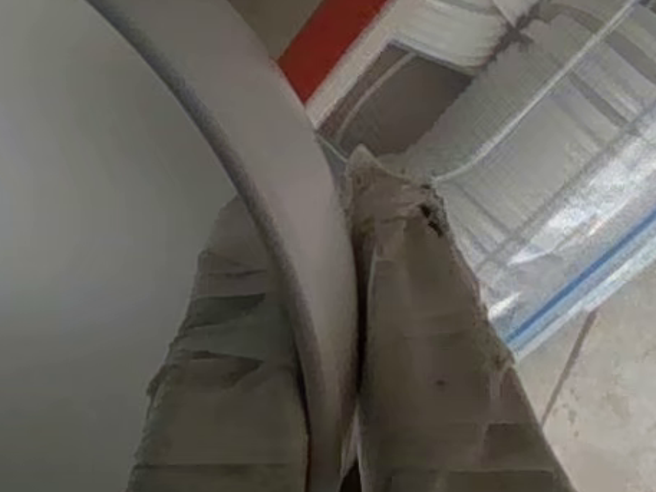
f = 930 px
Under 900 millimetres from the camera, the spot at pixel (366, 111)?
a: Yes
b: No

a

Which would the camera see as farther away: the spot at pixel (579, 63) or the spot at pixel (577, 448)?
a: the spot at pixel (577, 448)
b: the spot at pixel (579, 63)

a

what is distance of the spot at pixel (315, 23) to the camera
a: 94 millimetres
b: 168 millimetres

b

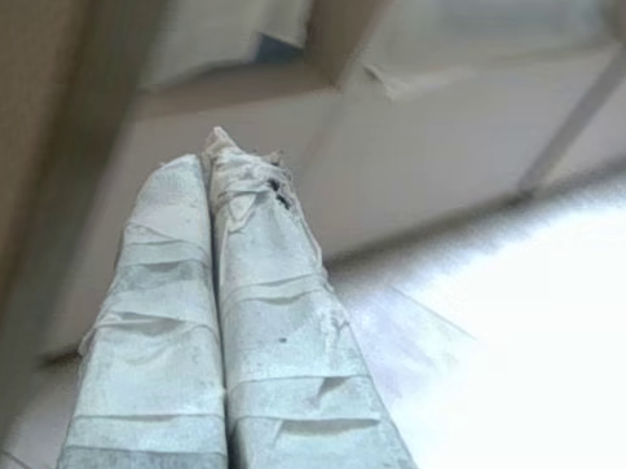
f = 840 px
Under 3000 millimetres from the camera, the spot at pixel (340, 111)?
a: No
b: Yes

b

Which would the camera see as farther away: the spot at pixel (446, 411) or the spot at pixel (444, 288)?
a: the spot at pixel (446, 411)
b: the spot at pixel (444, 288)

b

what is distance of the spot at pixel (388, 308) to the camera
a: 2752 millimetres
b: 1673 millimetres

b

